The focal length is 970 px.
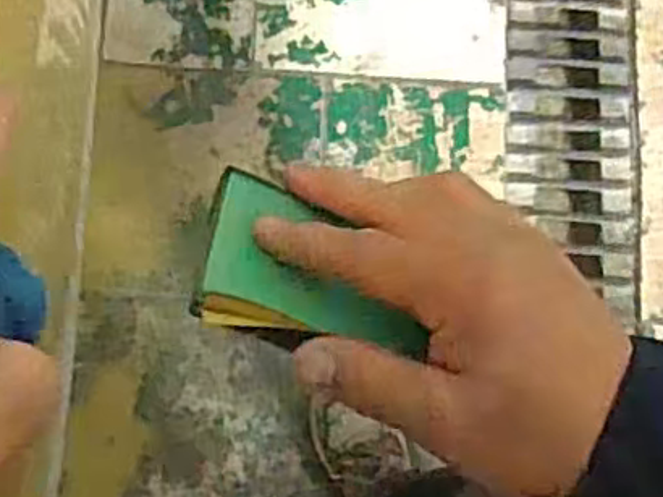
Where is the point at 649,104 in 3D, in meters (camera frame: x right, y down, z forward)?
(0.509, -0.234, 1.616)

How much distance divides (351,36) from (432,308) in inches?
50.47

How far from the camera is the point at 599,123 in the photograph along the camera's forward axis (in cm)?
165.7

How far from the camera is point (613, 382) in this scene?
1.113ft

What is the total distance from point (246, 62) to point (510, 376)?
125.8 cm

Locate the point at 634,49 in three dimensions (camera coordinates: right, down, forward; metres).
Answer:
(0.492, -0.327, 1.633)

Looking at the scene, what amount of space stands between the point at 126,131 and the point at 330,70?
33.9cm

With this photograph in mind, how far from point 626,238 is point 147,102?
2.600ft

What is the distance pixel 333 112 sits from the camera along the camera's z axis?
1.544 m

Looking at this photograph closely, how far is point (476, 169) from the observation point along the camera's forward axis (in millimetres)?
1580

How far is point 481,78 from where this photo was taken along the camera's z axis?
1.595 meters

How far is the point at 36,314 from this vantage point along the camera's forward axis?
30.2cm

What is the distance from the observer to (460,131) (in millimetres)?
1574

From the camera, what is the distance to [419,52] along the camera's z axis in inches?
62.49

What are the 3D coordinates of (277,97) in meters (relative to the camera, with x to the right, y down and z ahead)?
(-0.088, -0.238, 1.533)

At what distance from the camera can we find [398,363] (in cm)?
35.8

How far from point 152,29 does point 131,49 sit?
0.149ft
